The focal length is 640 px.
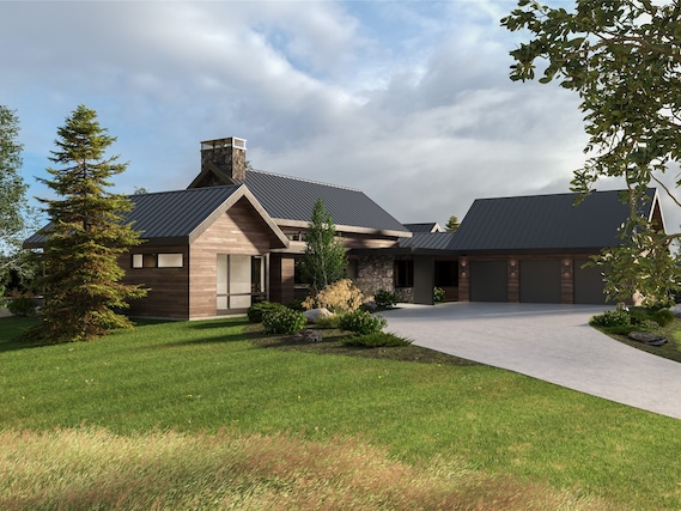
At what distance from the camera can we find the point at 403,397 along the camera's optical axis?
35.8 feet

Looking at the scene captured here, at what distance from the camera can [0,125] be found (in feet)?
117

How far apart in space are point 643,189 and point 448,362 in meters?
10.4

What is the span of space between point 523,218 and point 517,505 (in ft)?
103

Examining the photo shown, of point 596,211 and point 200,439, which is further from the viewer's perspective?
point 596,211

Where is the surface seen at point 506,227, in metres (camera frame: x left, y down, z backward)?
(-8.93, -1.48, -33.96)

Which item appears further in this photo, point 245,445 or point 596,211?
point 596,211

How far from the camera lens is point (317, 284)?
27.3 m

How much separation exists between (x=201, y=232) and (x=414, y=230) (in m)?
30.0

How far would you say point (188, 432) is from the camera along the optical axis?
27.8 feet

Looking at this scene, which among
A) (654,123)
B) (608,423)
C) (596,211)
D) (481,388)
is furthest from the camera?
(596,211)

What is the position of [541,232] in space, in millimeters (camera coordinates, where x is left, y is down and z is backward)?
(-10333, -1167, -32484)

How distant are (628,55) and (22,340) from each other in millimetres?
19946

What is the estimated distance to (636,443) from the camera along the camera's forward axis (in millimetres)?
8734

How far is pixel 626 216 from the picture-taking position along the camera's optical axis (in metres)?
31.4

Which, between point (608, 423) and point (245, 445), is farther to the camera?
point (608, 423)

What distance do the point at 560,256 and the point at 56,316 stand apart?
74.6ft

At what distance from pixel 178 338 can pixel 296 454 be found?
14330mm

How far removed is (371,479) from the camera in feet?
15.6

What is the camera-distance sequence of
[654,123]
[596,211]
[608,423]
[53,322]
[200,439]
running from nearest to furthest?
1. [654,123]
2. [200,439]
3. [608,423]
4. [53,322]
5. [596,211]

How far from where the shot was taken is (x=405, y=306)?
30856 mm

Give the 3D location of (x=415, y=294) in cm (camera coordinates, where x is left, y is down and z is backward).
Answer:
(-389, 204, -3273)

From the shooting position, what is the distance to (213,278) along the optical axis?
2401 centimetres
